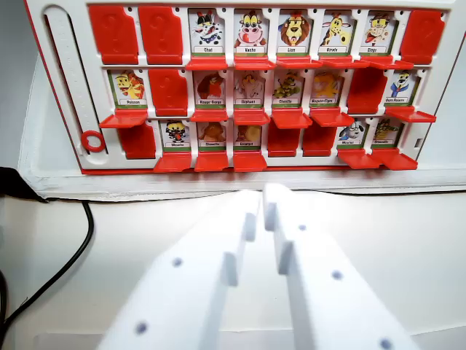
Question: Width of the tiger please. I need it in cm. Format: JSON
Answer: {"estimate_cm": 2.1}

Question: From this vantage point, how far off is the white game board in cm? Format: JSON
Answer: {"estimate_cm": 19.6}

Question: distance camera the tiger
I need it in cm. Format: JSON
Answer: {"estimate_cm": 21.1}

